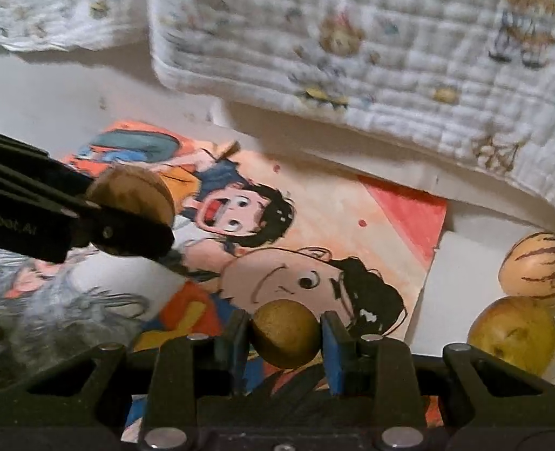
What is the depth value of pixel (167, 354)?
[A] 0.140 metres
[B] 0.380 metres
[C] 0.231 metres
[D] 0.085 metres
D
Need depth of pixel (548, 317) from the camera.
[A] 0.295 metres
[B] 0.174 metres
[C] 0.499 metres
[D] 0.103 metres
B
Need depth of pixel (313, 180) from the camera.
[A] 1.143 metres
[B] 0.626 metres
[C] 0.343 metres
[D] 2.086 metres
C
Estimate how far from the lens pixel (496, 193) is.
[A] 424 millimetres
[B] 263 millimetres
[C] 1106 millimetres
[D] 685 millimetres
B
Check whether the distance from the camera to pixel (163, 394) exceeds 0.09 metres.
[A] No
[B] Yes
A
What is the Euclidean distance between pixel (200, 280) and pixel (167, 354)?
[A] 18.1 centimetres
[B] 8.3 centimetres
A
